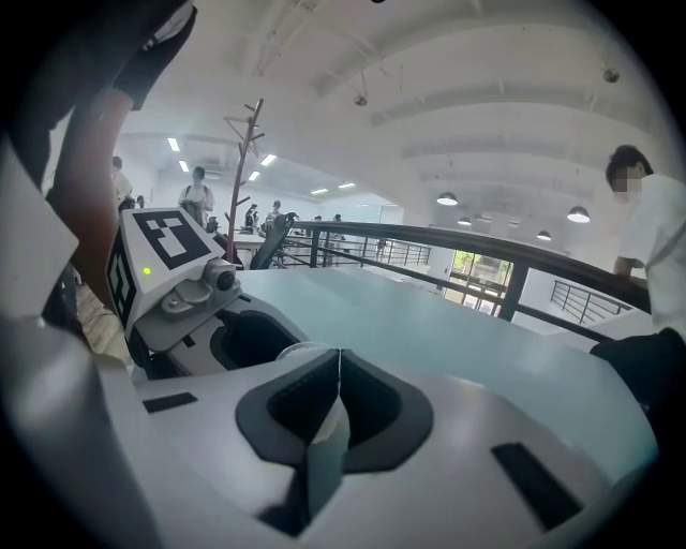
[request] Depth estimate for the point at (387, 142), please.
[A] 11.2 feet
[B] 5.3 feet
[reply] [A]
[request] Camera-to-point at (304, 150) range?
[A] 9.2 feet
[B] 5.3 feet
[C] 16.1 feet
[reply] [A]
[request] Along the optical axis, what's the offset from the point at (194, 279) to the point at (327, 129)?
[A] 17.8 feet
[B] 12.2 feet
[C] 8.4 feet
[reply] [C]
